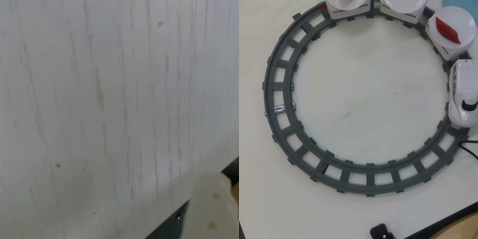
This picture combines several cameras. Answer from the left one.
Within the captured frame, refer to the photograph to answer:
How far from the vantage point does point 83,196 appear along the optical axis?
22.2cm

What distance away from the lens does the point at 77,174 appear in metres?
0.213

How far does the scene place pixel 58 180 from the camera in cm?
20.5

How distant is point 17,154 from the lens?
18.3 centimetres
